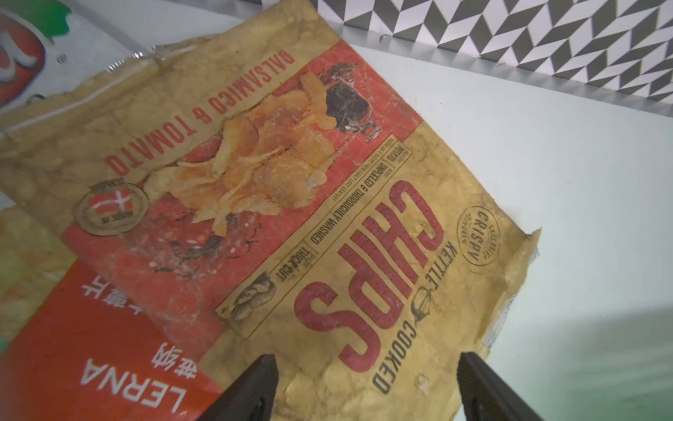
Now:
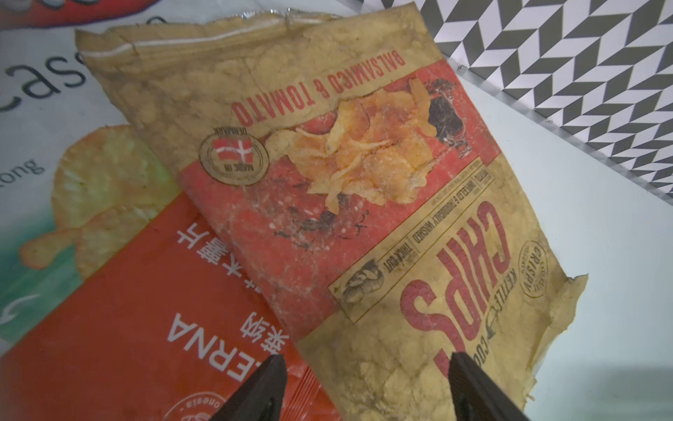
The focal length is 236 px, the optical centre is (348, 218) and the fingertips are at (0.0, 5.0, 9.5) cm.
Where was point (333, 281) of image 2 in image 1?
[220, 303]
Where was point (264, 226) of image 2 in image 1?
[144, 267]
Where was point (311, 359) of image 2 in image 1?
[213, 377]
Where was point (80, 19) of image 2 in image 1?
out of view
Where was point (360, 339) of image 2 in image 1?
[254, 352]
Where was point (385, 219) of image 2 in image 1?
[279, 228]
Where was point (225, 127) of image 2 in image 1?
[101, 183]
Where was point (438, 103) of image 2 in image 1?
[335, 91]
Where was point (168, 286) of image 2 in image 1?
[80, 336]
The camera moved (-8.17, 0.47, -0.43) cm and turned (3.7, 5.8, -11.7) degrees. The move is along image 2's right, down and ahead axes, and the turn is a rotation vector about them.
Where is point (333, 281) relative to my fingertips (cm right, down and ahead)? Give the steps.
Match in image 1: (220, 303)
Lens distortion: small
With the camera's turn undone = (220, 303) rotated by (-3.7, -5.8, 11.7) degrees = (166, 294)
Shift in x = 166 - 333 = -167 px
Pixels from centre = 166 - 348 = -182 px
Depth = (focal length * move right - pixels from centre * move ahead) / shift = (236 * (-8.17) - (-182) * (-0.43)) / (-167) = (-1928.12 - 78.26) / (-167) = -2006.38 / (-167) = 12.0 cm
Right of the camera ~ -0.8 cm
Down from the camera ~ 3.0 cm
Offset = (right, down, depth) - fingertips = (-0.8, 3.0, 12.0) - (0.0, 5.0, 9.5) = (-0.8, -2.0, 2.5) cm
Between the fingers? no
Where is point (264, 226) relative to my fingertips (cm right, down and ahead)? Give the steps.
Match in image 1: (144, 267)
Lens distortion: small
With the camera's turn undone = (144, 267) rotated by (-3.7, -5.8, 11.7) degrees = (87, 239)
Shift in x = 87 - 264 = -177 px
Pixels from centre = 87 - 348 = -261 px
Depth = (focal length * move right - pixels from centre * move ahead) / shift = (236 * (-8.17) - (-261) * (-0.43)) / (-177) = (-1928.12 - 112.23) / (-177) = -2040.35 / (-177) = 11.5 cm
Right of the camera = (x - centre x) * depth / focal length = (264 - 348) * 11.5 / 236 = -4.1 cm
Down from the camera = (y - centre y) * depth / focal length = (226 - 218) * 11.5 / 236 = 0.4 cm
Offset = (right, down, depth) - fingertips = (-4.1, 0.4, 11.5) - (0.0, 5.0, 9.5) = (-4.1, -4.6, 2.0) cm
Between the fingers? no
